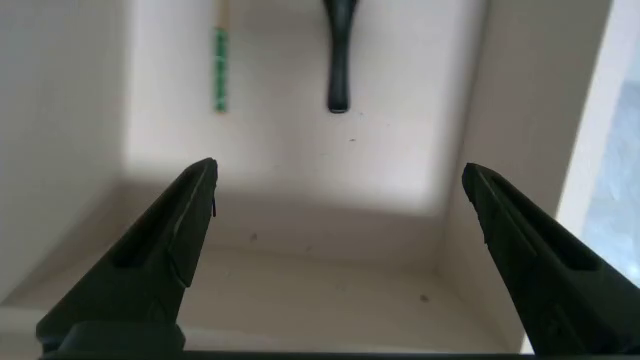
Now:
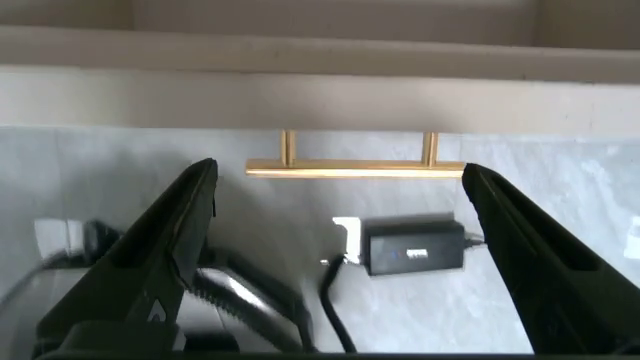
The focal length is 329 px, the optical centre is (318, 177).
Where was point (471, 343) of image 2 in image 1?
out of view
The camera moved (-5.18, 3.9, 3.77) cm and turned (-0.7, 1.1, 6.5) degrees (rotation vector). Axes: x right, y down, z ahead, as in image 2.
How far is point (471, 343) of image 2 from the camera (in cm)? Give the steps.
In image 1: out of view, so can't triangulate
Estimated depth ≈ 77.9 cm
